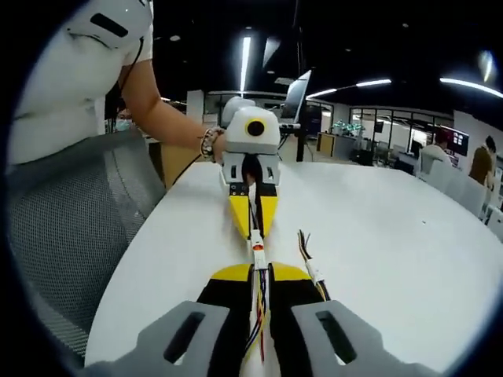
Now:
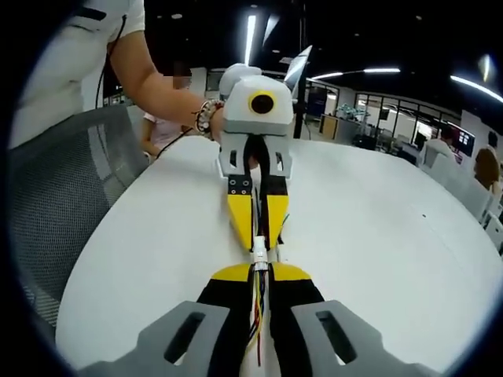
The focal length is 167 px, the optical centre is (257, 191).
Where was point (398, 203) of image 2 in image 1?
[397, 213]
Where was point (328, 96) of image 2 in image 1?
[323, 113]
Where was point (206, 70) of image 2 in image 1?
[203, 93]
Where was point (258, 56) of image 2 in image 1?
[253, 77]
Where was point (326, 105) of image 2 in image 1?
[322, 123]
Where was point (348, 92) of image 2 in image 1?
[342, 107]
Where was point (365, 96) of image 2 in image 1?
[359, 110]
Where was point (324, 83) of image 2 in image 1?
[319, 101]
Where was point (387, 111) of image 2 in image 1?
[381, 123]
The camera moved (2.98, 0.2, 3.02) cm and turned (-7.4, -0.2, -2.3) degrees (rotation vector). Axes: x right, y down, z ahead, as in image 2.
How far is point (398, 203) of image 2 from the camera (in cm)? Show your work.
Same point in image 1: (397, 213)
Lens distortion: too large to triangulate
Estimated depth ≈ 26.1 cm
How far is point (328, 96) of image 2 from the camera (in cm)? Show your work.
Same point in image 1: (323, 113)
Lens distortion: too large to triangulate
Estimated depth ≈ 526.5 cm
